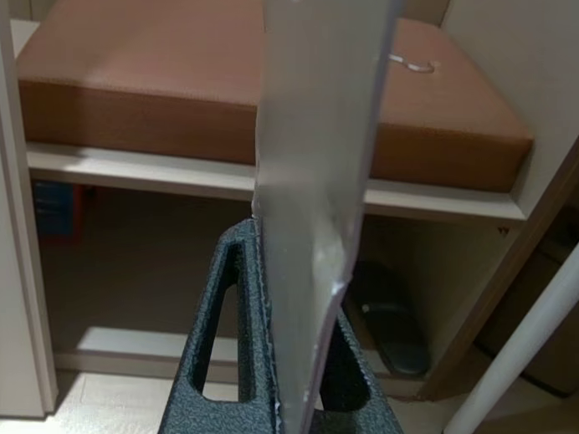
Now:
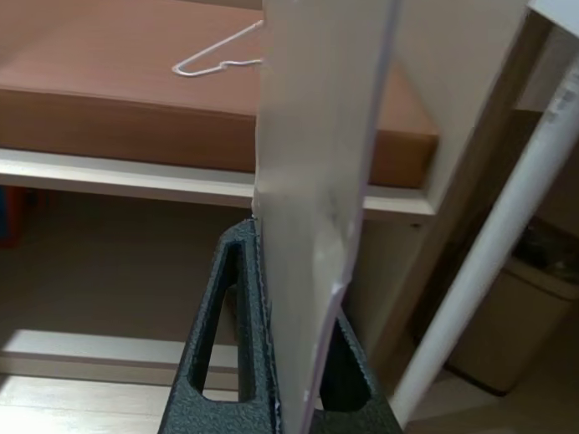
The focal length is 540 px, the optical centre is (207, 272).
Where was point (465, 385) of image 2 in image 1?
[530, 387]
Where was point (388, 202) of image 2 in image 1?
[475, 206]
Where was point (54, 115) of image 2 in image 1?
[152, 117]
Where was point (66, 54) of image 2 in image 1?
[158, 55]
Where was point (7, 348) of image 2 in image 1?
[81, 345]
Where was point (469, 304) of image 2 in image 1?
[563, 309]
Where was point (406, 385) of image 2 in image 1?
[485, 386]
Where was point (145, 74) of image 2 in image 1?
[238, 75]
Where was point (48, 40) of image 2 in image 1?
[136, 40]
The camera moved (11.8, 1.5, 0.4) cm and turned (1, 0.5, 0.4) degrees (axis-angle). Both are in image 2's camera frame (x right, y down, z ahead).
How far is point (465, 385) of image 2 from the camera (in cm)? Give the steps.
Same point in image 1: (530, 387)
Lens distortion: small
Corrected for the turn = (530, 387) rotated by (-1, -0.5, -0.4) degrees = (526, 394)
Shift in x = 526 - 465 = 61 px
Pixels from centre = 526 - 207 = 319 px
Depth = (focal length · move right - pixels from centre · move ahead) / shift = (540 · 11.8 - 319 · 0.4) / 61 = (6372 - 127.6) / 61 = 6244.4 / 61 = 102.4 cm
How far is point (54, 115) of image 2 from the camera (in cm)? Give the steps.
Same point in image 1: (152, 117)
Lens distortion: small
Corrected for the turn = (152, 117) rotated by (-1, -0.5, -0.4) degrees = (146, 127)
Shift in x = 146 - 54 = 92 px
Pixels from centre = 146 - 207 = -61 px
Depth = (focal length · move right - pixels from centre · move ahead) / shift = (540 · 11.8 - (-61) · 0.4) / 92 = (6372 - (-24.4)) / 92 = 6396.4 / 92 = 69.5 cm
